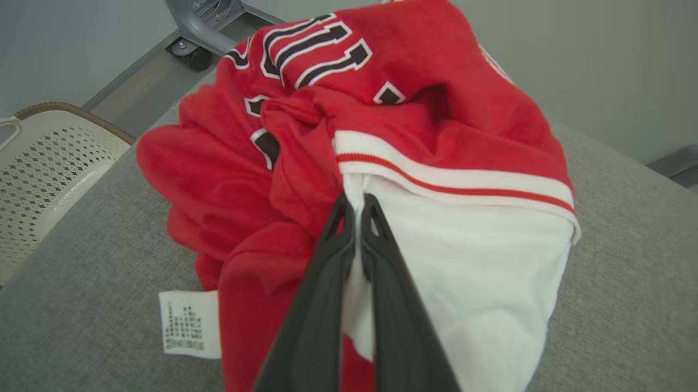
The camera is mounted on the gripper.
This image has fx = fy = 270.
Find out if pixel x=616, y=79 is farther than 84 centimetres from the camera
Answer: No
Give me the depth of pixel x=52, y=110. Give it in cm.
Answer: About 31.6 centimetres
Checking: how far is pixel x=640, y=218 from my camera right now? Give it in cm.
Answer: About 14.2 centimetres
